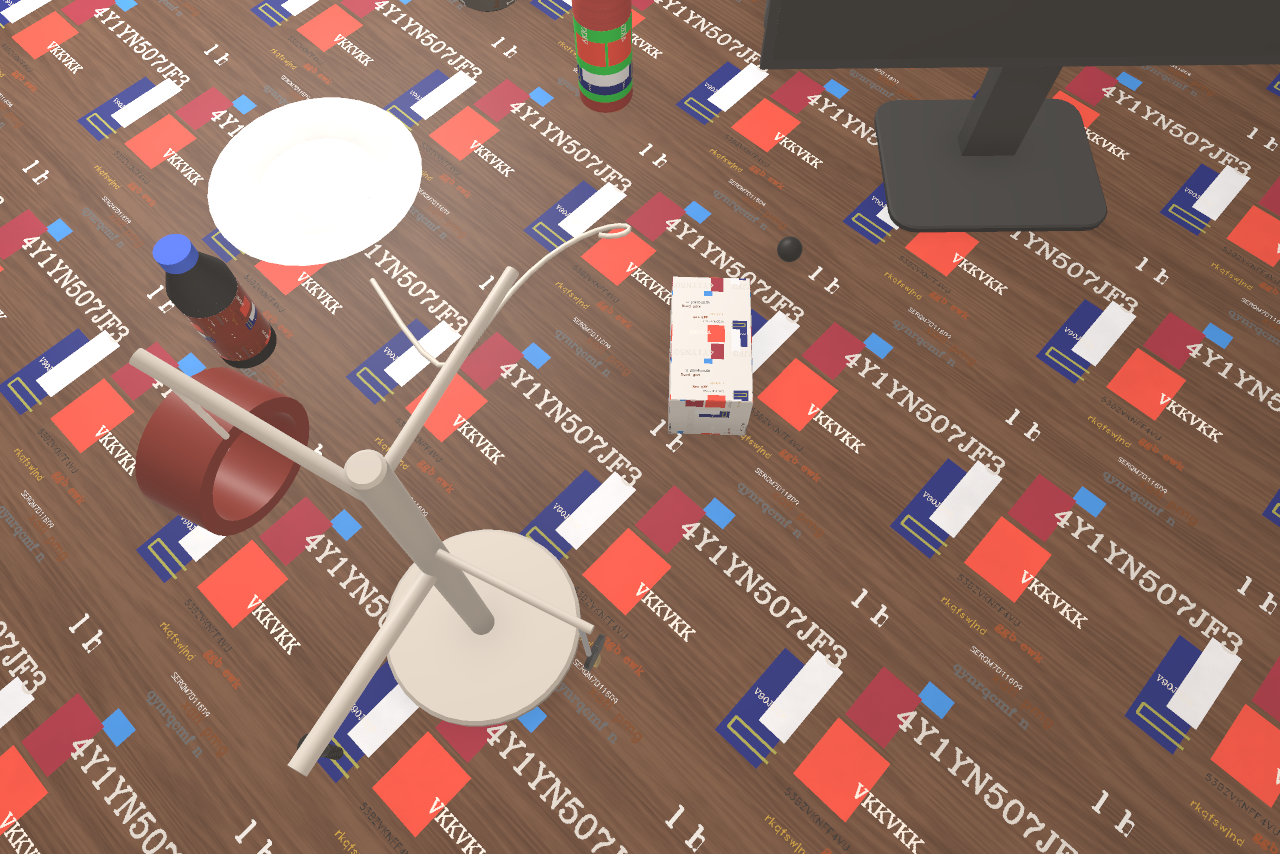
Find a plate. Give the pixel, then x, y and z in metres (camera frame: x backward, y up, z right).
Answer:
[314,181], at (-0.922, 0.254, -0.337)

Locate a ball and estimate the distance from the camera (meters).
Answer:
(789, 249), 0.863 meters

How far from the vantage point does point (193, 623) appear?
736 millimetres

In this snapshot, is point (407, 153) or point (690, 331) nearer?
point (690, 331)

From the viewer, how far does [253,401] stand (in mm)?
543

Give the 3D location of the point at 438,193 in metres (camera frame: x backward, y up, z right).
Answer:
(-0.920, 0.242, -0.208)

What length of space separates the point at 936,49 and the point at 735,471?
1.356ft

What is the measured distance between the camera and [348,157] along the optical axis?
36.83 inches

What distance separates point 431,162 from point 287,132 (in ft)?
0.52

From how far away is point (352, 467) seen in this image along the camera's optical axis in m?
0.42

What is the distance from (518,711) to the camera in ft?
2.27

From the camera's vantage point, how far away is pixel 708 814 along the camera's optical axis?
0.68 metres

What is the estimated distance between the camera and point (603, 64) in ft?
2.97

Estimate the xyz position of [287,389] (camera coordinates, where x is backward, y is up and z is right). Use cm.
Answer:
(-82.6, 3.5, -32.7)

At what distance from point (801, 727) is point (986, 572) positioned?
20.7cm

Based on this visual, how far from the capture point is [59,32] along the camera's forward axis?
1018 mm

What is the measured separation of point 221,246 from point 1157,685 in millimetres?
938

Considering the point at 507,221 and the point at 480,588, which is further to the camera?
the point at 507,221

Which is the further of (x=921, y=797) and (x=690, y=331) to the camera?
(x=690, y=331)
